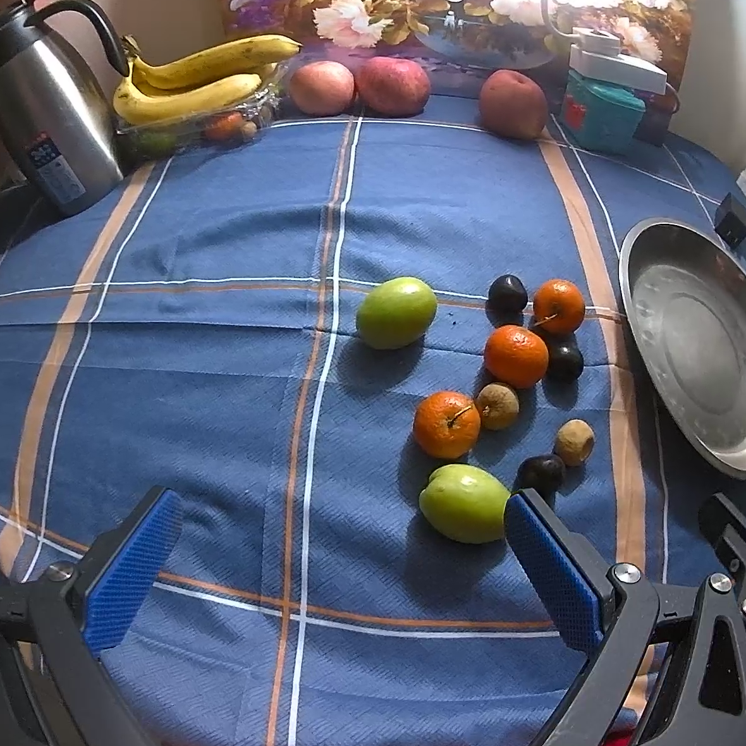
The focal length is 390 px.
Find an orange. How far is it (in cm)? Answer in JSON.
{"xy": [447, 419], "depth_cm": 19.5}
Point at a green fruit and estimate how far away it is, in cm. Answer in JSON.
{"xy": [461, 502], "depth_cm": 17.4}
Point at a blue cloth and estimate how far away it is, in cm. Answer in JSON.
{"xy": [169, 333], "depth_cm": 26.1}
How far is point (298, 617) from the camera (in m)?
0.182
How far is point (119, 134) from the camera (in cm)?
32.1
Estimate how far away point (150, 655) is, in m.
0.169
